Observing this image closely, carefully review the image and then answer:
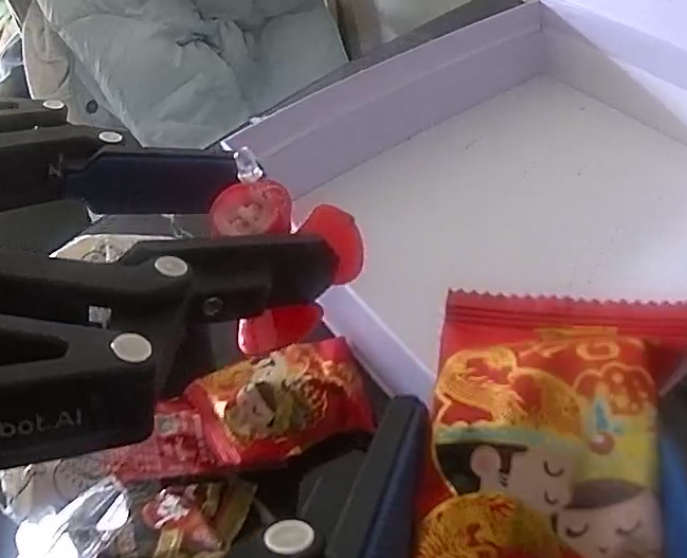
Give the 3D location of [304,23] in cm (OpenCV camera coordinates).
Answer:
(-7.5, -38.3, 94.8)

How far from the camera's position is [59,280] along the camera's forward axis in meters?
0.12

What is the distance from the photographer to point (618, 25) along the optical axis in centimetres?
33.0

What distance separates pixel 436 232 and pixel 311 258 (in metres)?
0.18

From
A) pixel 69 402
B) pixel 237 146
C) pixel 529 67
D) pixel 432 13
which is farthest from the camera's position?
pixel 432 13

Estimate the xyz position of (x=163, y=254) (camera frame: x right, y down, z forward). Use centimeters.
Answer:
(-3.9, -0.5, 13.5)

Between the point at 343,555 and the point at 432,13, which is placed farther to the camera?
the point at 432,13

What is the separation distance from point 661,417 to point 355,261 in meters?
0.10

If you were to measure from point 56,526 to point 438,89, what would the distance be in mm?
309

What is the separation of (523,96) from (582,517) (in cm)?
34.6

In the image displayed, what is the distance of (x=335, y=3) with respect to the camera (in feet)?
3.28

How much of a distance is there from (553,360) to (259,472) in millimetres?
180

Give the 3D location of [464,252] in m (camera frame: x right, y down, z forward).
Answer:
(0.059, -0.013, 0.314)

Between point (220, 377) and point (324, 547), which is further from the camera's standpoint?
point (220, 377)

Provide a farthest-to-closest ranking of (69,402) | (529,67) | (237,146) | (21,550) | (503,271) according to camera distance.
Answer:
(529,67)
(237,146)
(503,271)
(21,550)
(69,402)

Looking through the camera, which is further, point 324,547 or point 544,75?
point 544,75

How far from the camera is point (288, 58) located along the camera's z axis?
92.9 cm

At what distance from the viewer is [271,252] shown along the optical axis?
0.15 m

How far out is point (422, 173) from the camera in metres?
0.36

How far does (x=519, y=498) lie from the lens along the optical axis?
0.10 m

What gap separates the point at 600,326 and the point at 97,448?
0.10m

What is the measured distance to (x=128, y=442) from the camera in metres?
0.11

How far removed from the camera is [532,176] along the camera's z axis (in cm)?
33.9
